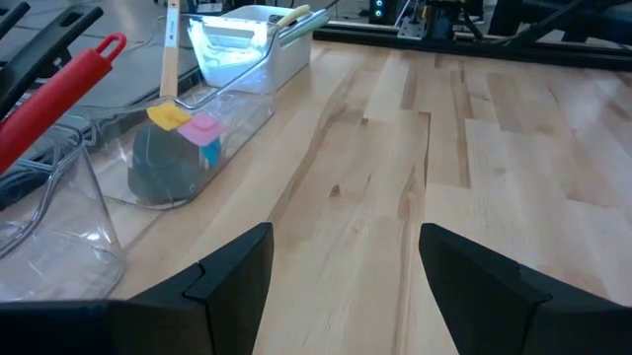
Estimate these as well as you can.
The spot at pixel column 539, row 106 appears at a camera distance of 369 mm.
Of the spot at pixel column 573, row 187 and the spot at pixel column 103, row 330, the one sitting further away is the spot at pixel column 573, row 187.
Seen from the camera, the spot at pixel column 372, row 92 lies at a depth of 398 mm.
The spot at pixel column 464, row 211 and the spot at pixel column 298, row 108 differ in depth, and the closer of them is the spot at pixel column 464, row 211.
Measured point to point, the spot at pixel column 609, row 177 and the spot at pixel column 298, row 108 are 309 mm apart.
